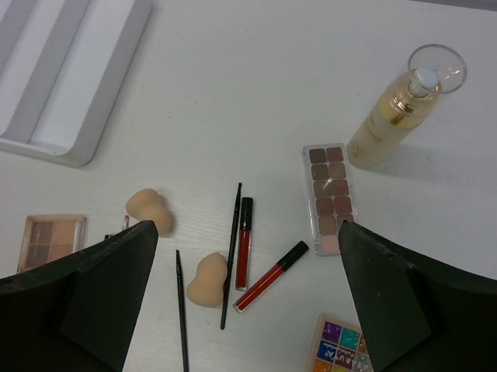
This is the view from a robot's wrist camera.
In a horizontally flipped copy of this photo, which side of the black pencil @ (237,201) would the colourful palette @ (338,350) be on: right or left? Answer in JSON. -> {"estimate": "left"}
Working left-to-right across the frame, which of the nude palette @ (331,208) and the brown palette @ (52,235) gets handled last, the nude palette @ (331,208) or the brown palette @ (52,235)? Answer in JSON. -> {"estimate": "the nude palette"}
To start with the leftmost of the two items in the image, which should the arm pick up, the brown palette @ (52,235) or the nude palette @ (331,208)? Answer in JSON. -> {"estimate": "the brown palette"}
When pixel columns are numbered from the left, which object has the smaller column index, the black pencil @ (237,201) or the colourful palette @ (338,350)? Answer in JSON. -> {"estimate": "the black pencil"}
